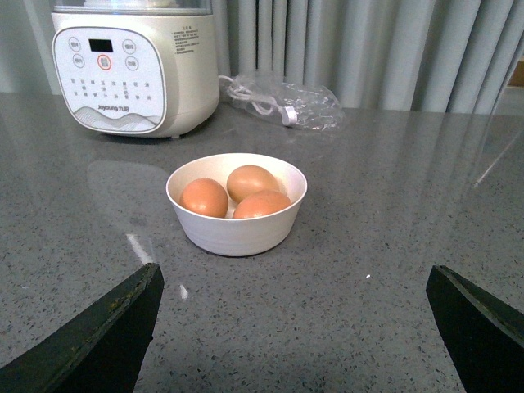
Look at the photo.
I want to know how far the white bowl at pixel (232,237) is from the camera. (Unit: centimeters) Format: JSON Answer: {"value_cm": 24.6}
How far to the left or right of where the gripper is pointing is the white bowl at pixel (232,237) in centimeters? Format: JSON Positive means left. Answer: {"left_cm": 3.1}
